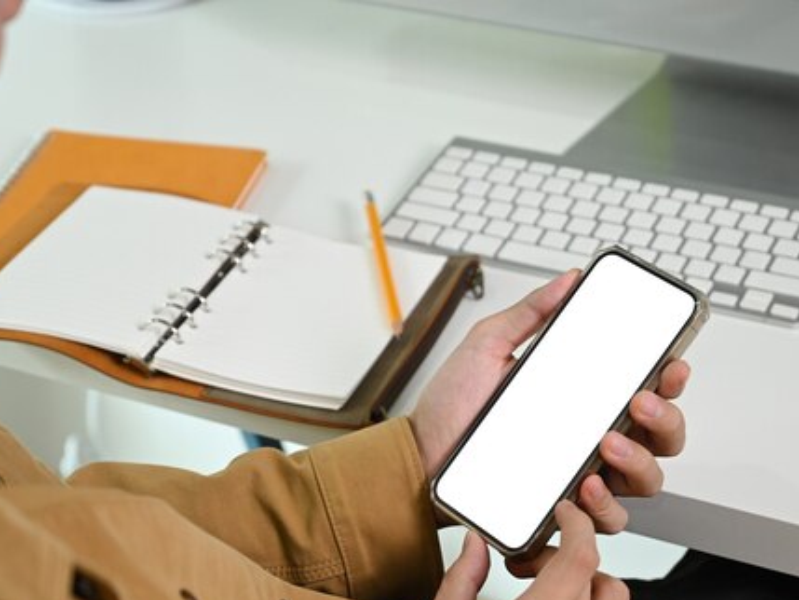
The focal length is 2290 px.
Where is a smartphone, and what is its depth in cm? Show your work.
Pixel: (567, 399)
Edge pixels: (470, 526), (663, 272)
Size in pixels = sqrt((663 - 470)^2 + (526 - 272)^2) = 319 px
True size ≈ 16.6 cm
Distance from the camera = focal length * true size / size in pixels = 2290 * 16.6 / 319 = 119.2 cm
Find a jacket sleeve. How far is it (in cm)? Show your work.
Pixel: (313, 513)
Edge pixels: (79, 472), (436, 539)
Size in pixels = sqrt((436 - 79)^2 + (539 - 472)^2) = 363 px
True size ≈ 19.6 cm
Distance from the camera = focal length * true size / size in pixels = 2290 * 19.6 / 363 = 123.6 cm
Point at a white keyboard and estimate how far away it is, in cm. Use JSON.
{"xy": [630, 217], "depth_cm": 138.4}
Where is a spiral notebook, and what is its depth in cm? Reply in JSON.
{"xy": [207, 304], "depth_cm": 133.1}
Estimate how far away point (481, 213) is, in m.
1.41
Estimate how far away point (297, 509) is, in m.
1.23
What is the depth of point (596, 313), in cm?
120.8
